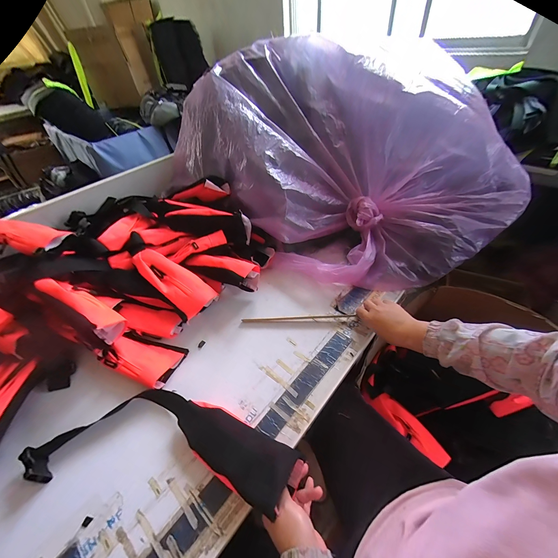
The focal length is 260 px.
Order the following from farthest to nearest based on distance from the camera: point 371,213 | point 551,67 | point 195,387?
1. point 551,67
2. point 371,213
3. point 195,387

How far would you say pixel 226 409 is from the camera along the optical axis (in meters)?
0.490

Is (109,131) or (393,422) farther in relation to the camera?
(109,131)

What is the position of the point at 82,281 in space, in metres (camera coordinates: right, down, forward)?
(-0.471, 0.006, 0.624)

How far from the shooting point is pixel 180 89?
7.036 feet

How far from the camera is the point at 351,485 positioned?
20.93 inches

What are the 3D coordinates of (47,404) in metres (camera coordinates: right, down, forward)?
(-0.471, 0.254, 0.528)

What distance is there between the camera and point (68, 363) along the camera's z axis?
22.33 inches

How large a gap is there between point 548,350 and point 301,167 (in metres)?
0.649

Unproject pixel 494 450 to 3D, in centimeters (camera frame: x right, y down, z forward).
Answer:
(57.4, 45.7, 69.2)

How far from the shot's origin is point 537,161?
1.071 m

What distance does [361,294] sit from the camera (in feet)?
2.196

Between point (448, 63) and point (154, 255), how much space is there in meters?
1.454

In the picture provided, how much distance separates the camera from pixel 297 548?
0.319 meters

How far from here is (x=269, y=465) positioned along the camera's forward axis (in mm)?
400

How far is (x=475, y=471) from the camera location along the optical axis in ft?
2.249

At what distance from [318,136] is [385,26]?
129.3 centimetres

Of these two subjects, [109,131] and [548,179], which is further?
[109,131]

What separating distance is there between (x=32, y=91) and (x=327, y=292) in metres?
2.483

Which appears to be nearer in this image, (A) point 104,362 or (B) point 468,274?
(A) point 104,362

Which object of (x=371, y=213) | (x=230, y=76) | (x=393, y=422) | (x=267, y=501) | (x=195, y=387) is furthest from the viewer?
(x=230, y=76)

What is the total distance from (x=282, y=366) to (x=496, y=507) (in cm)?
37.2
